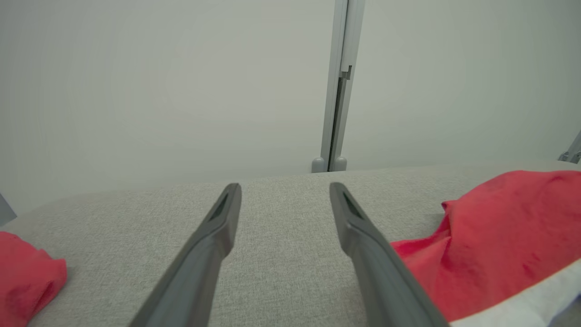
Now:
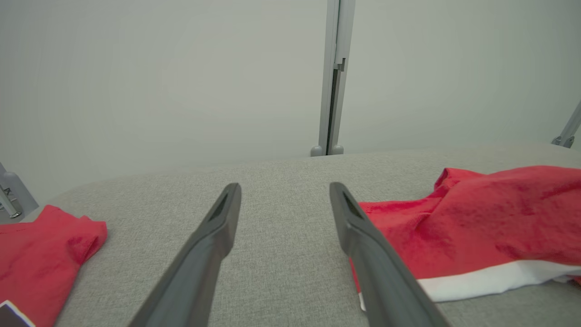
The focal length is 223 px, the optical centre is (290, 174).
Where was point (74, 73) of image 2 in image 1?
[56, 73]
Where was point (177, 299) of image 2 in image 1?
on the gripper
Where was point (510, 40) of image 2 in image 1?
[522, 52]
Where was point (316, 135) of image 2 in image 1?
[318, 145]
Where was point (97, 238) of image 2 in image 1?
[52, 283]
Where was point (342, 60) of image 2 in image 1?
[348, 67]
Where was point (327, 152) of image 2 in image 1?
[329, 165]
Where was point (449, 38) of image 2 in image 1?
[461, 47]
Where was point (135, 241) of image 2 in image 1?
[100, 288]
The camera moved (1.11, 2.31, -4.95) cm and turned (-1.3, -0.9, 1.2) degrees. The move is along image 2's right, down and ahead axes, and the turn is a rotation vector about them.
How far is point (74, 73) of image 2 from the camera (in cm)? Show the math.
In image 1: (56, 73)
Lens distortion: too large to triangulate
Depth by eye: about 53.4 cm
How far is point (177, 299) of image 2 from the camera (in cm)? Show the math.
In image 1: it moves with the camera, so can't triangulate
Depth by eye: about 5.5 cm
